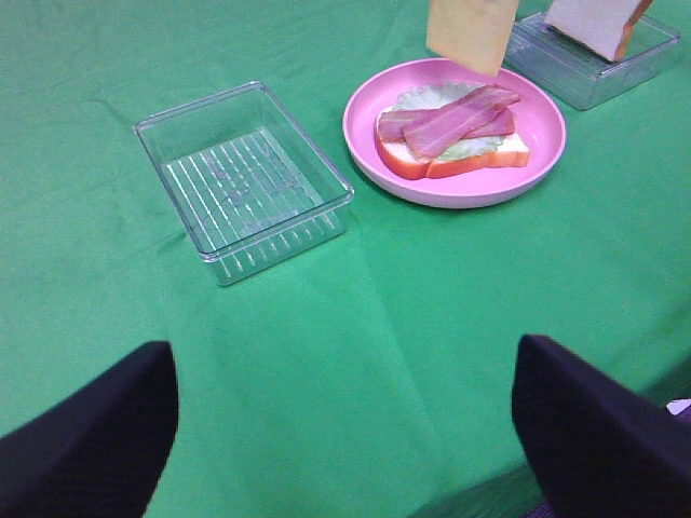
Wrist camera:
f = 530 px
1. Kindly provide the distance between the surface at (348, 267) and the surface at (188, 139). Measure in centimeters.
Approx. 22.0 centimeters.
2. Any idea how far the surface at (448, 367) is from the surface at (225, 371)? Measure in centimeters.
Approx. 16.1 centimeters.
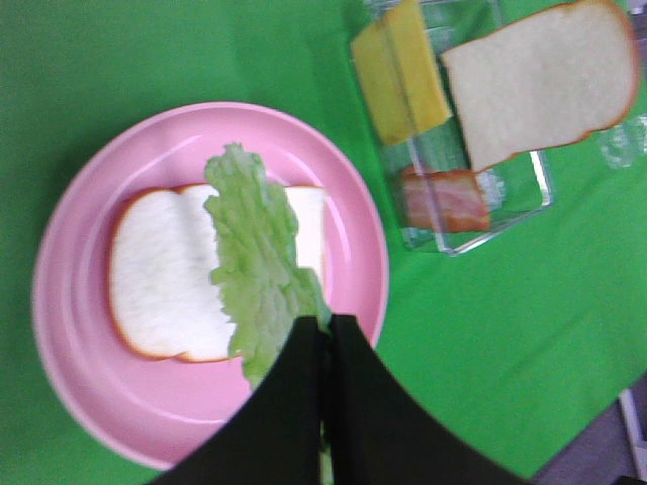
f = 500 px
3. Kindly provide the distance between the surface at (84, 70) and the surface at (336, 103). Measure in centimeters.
Approx. 17.2 centimeters.
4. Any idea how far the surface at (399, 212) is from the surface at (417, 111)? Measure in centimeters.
Approx. 8.5 centimeters.
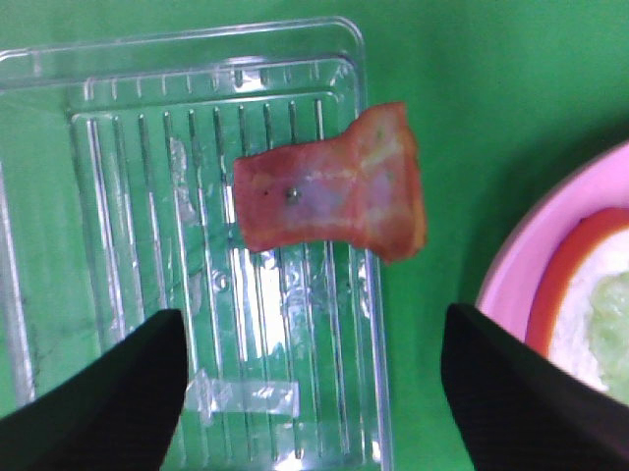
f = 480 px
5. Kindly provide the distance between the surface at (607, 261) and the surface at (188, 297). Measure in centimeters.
Approx. 17.6 centimeters.
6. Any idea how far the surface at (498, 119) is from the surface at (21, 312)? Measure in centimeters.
Approx. 23.1 centimeters.
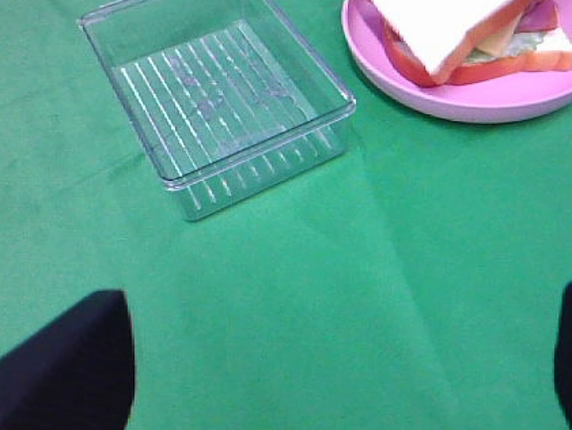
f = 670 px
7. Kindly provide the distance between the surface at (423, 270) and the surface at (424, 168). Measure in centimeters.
Approx. 8.0 centimeters.
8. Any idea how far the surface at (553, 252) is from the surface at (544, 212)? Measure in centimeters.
Approx. 2.9 centimeters.
